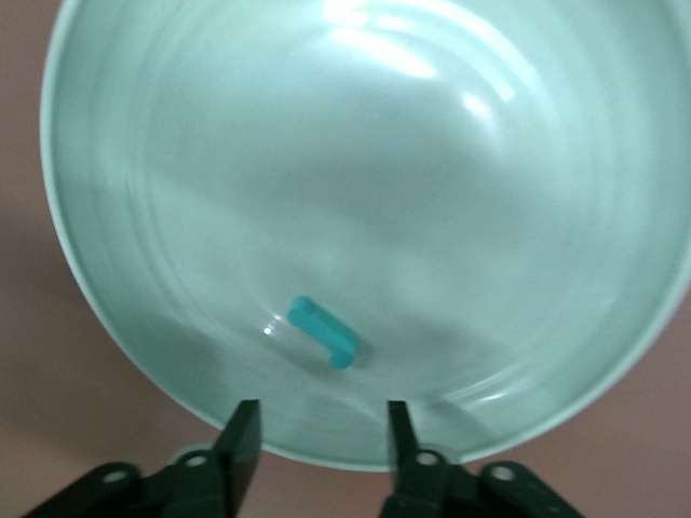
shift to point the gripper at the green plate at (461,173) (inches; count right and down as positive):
(+1.8, -3.7)
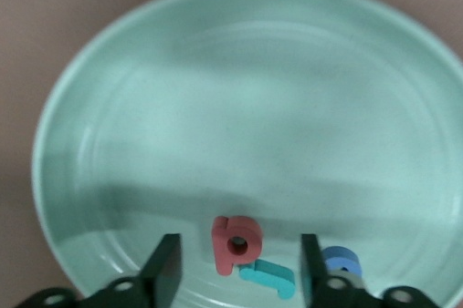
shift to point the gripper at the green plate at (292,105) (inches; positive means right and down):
(+0.9, -2.7)
